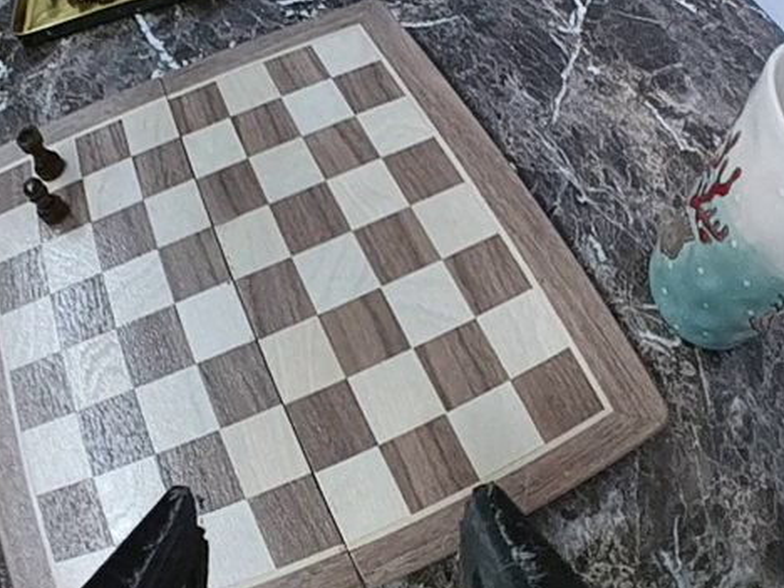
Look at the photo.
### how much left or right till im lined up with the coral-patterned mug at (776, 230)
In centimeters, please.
Best guess: 15.9 centimeters right.

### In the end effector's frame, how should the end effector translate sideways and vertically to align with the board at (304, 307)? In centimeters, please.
Move 1.3 centimeters left and 5.1 centimeters down.

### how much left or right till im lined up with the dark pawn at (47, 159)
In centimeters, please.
Best guess: 15.5 centimeters left.

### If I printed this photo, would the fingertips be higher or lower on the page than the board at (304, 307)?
In the photo, the fingertips appear lower than the board at (304, 307).

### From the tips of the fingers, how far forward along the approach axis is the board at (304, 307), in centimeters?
Still 14.4 centimeters.

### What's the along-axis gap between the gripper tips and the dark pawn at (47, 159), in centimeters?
20.9 centimeters along the approach axis.

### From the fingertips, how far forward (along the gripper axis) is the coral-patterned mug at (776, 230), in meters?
0.085 meters from the fingertips.

